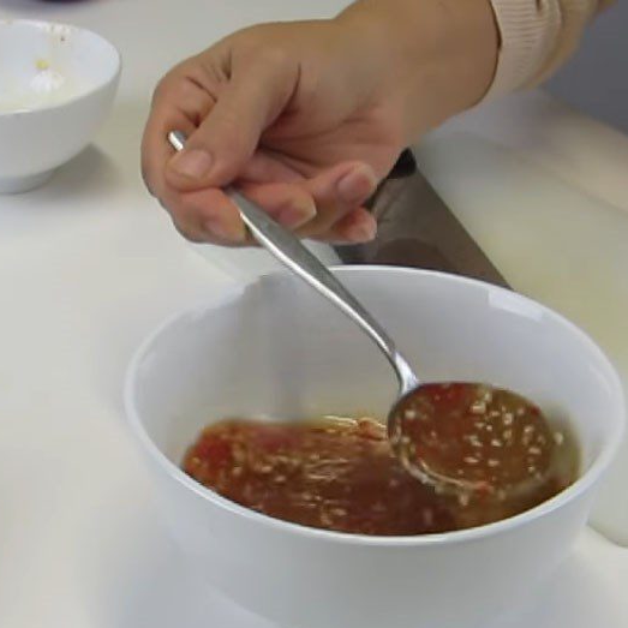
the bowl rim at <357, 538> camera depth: 54.7 cm
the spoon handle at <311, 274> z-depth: 64.5 cm
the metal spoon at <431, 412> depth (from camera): 64.4 cm
